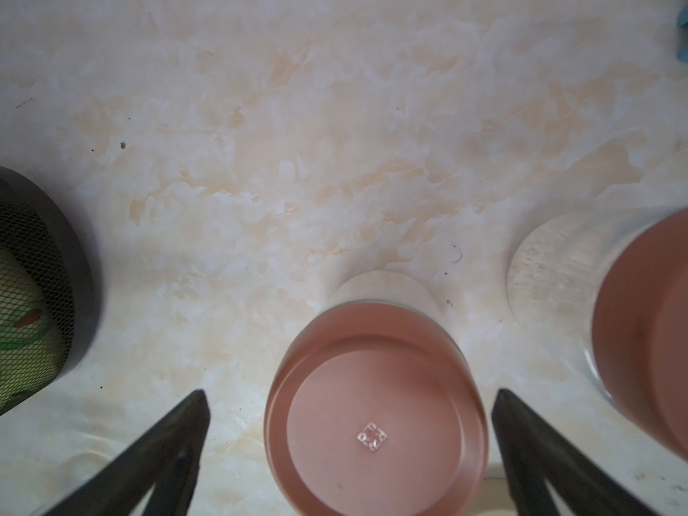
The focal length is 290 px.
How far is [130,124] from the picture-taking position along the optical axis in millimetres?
235

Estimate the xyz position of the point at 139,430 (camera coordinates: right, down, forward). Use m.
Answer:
(-0.181, 0.142, 0.265)

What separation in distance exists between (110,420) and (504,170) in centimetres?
38.0

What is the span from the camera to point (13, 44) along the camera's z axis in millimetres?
247

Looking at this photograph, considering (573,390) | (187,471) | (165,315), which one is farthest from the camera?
(165,315)

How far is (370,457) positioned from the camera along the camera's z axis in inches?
4.05

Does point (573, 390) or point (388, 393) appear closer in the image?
point (388, 393)

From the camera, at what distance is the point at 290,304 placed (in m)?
0.227

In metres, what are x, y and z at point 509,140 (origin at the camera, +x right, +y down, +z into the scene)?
(0.110, -0.073, 0.187)

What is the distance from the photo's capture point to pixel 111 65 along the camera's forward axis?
233 mm

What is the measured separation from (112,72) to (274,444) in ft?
0.948

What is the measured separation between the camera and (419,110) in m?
0.195

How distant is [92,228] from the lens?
0.252m

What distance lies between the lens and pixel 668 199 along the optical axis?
0.573 ft

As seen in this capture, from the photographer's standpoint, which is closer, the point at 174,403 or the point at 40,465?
the point at 174,403

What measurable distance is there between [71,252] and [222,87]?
6.87 inches

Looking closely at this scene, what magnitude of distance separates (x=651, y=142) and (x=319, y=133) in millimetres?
213
